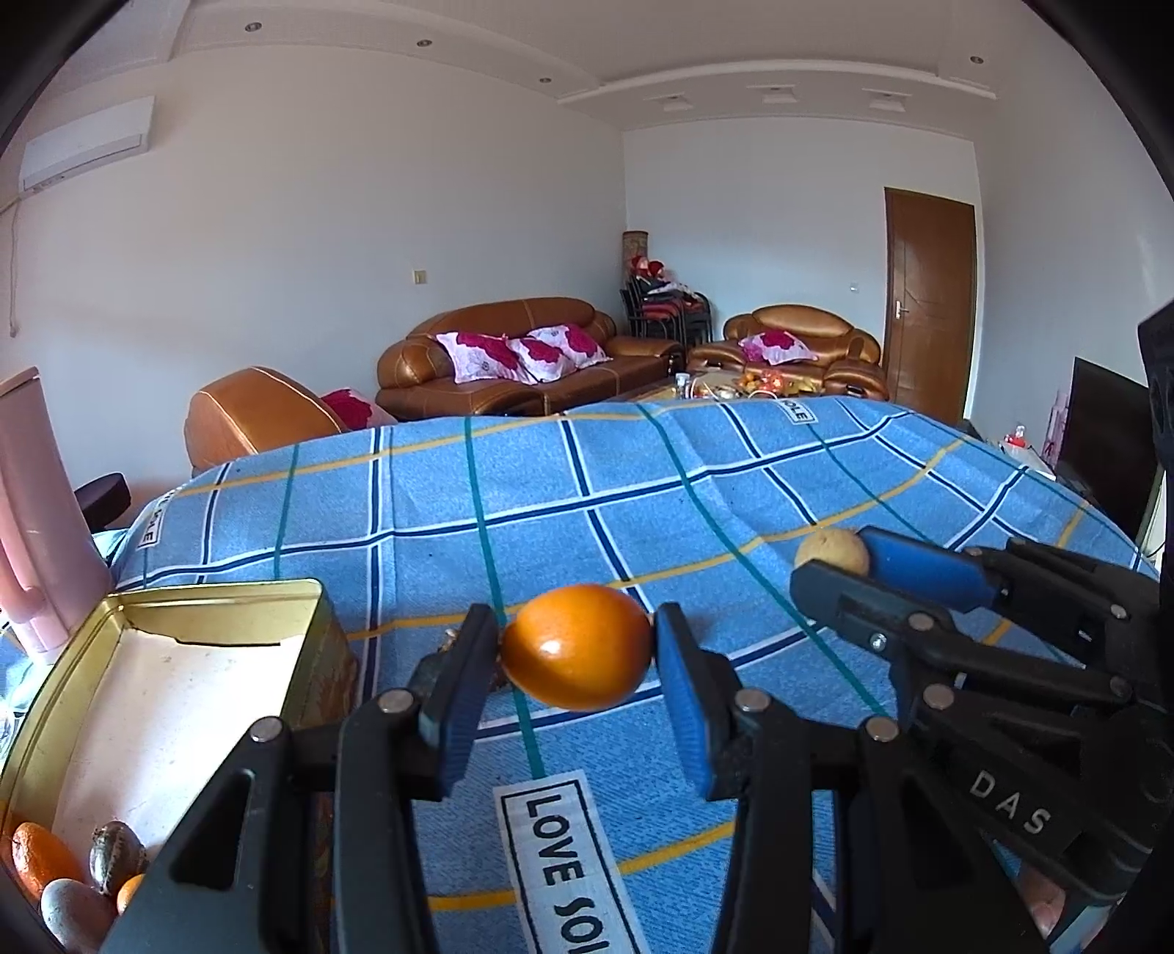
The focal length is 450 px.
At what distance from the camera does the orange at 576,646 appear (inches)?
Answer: 4.1 in
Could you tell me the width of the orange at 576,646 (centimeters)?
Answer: 3.9 cm
